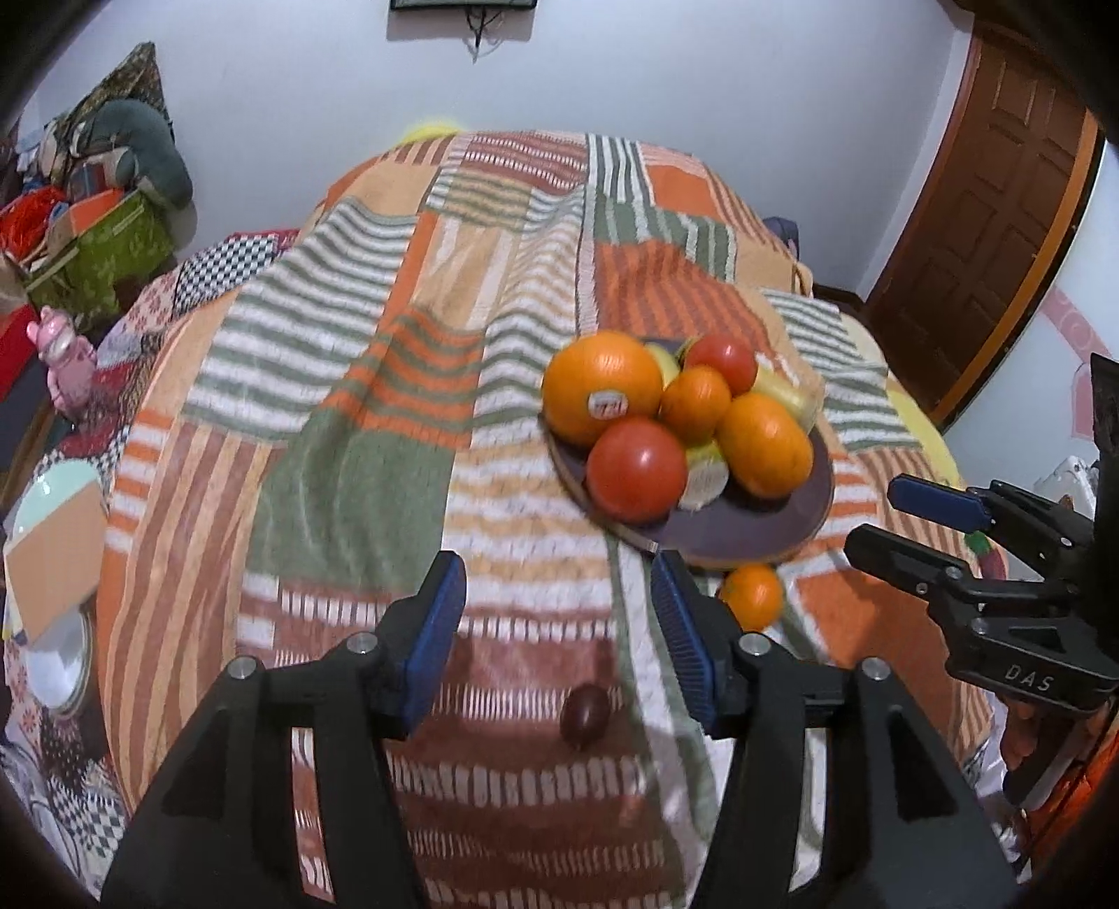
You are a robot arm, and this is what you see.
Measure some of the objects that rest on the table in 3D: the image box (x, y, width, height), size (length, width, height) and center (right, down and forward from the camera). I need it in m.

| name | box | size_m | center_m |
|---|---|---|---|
| dark brown oval fruit | [560, 683, 51, 67] | [0.028, 0.019, 0.018] | [0.009, 0.107, 0.152] |

